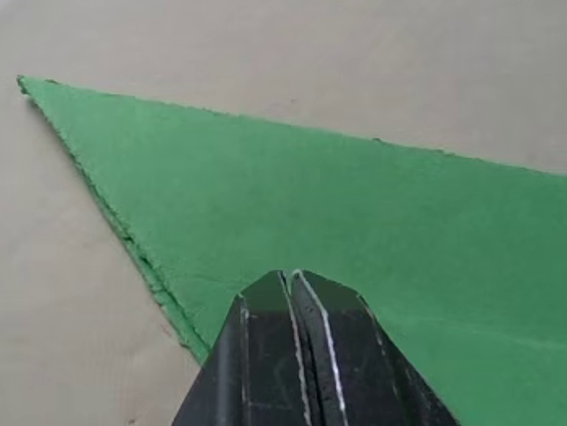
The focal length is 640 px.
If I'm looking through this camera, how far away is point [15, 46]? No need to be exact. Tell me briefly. The depth is 13 cm.
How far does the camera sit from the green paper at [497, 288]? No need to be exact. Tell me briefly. Maybe 11 cm.
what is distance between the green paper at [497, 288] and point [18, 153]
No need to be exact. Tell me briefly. Looks like 9 cm.
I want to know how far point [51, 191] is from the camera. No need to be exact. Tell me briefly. Somewhere near 11 cm.
